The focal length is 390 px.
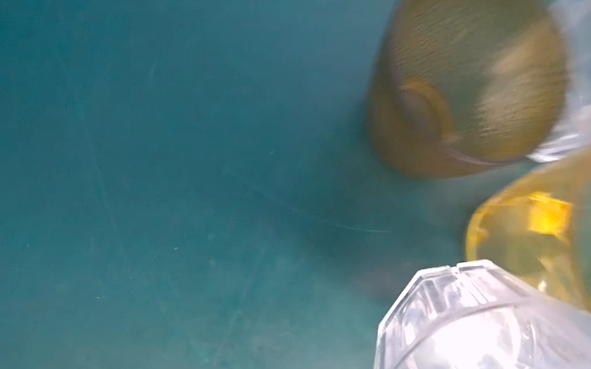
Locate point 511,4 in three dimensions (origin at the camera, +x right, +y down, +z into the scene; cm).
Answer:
(8.6, -6.6, 14.6)

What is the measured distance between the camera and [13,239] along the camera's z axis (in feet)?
0.631

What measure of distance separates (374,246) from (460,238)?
50 mm

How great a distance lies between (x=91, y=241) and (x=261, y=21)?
0.128 meters

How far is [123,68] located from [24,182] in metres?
0.063

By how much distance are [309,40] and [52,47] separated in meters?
0.118

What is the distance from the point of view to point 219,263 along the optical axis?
0.195 meters

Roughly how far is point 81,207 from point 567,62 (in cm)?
21.2

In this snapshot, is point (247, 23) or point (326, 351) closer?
point (326, 351)

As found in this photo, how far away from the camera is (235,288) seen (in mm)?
194

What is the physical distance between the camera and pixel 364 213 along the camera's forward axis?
0.666ft

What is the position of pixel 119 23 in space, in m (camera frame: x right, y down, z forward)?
(-0.080, -0.071, 0.210)

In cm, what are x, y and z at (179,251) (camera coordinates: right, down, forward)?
(-5.2, 3.0, 19.5)

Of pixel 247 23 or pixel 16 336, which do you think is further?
pixel 247 23

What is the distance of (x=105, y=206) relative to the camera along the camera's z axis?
19.7 centimetres

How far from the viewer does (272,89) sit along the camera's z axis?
0.210m

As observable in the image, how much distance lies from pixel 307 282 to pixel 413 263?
2.24 inches

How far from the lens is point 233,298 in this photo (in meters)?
0.193

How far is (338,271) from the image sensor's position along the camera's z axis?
198 mm

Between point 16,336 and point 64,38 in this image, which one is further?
point 64,38

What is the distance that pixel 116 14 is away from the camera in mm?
210
